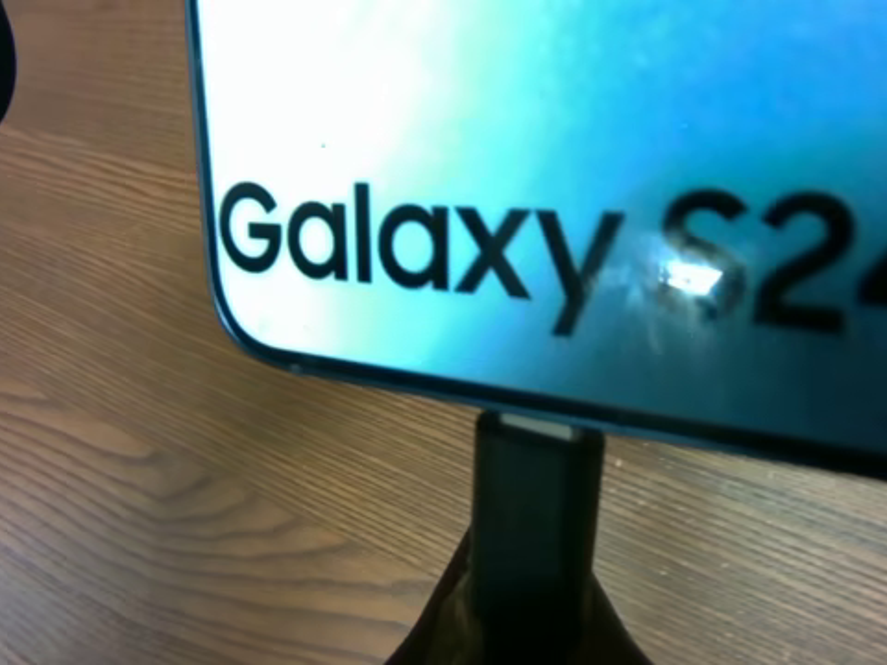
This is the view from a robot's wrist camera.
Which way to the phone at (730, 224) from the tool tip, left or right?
I'm going with right.
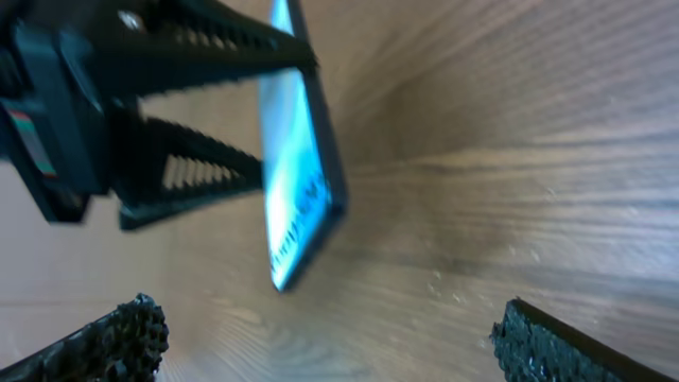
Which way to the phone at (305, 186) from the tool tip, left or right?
I'm going with left.
